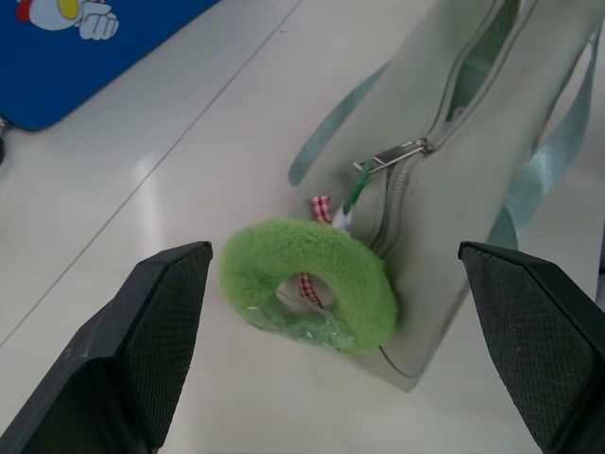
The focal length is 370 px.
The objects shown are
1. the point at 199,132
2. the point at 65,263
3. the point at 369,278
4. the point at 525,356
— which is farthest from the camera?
the point at 199,132

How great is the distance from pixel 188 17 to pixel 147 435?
0.532m

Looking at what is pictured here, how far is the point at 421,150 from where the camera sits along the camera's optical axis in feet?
0.518

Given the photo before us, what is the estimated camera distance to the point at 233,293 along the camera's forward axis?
0.469 feet

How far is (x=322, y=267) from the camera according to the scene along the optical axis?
5.29 inches

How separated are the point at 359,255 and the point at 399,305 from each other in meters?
0.038

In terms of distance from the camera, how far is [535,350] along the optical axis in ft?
0.231

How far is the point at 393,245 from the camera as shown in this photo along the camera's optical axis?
6.09 inches

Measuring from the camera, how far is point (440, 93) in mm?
182

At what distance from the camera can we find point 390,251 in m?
0.156

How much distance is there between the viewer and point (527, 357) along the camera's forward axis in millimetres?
73

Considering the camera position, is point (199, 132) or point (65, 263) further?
point (199, 132)

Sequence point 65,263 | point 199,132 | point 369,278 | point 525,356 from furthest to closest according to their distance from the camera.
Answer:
1. point 199,132
2. point 65,263
3. point 369,278
4. point 525,356

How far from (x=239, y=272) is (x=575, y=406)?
0.347 feet

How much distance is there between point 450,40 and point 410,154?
0.259ft

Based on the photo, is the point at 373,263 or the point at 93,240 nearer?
the point at 373,263

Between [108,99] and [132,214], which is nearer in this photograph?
[132,214]

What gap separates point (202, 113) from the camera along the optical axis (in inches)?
15.66

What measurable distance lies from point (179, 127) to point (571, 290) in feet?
1.271

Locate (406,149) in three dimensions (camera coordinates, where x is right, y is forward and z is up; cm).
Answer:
(4.5, 16.0, 3.4)

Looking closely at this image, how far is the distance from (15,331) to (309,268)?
0.274 meters

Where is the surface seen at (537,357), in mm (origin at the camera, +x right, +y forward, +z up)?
(44, 70, -24)

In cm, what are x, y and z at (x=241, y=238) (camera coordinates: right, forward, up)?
(-2.3, 14.0, -0.4)
